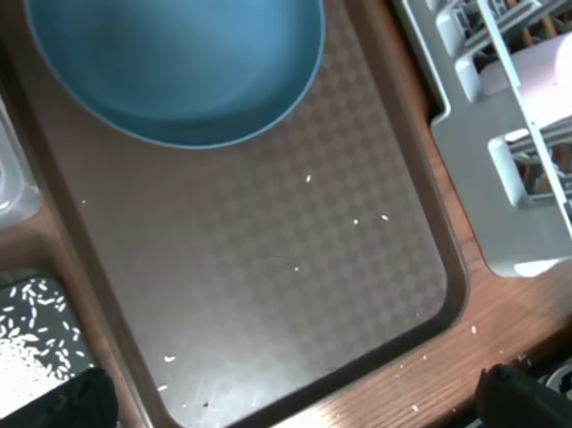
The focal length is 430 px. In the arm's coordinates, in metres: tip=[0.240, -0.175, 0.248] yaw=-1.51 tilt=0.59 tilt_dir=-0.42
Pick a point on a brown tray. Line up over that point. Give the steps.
Brown tray: at (274, 265)
Where the gripper would land: (196, 298)
Offset right in the image ~ 0.063 m
Offset up in the image ~ 0.026 m
Image right, in the arm's axes = (cos(yaw), sin(yaw)) = (cos(-1.51), sin(-1.51)) = (0.061, -0.998)
Image up, in the arm's axes = (-sin(yaw), cos(yaw)) = (0.998, 0.061)
Move = offset right * image right + offset up * image up = 0.063 * (0.061, -0.998) + 0.026 * (0.998, 0.061) = (0.030, -0.061) m
Goal = tip + move = (0.240, -0.175) + (0.030, -0.061) = (0.270, -0.236) m
Length of the move = sqrt(0.030**2 + (-0.061)**2) = 0.068 m
Lined up to begin with (within 0.02 m)? 0.068 >= 0.02, so no
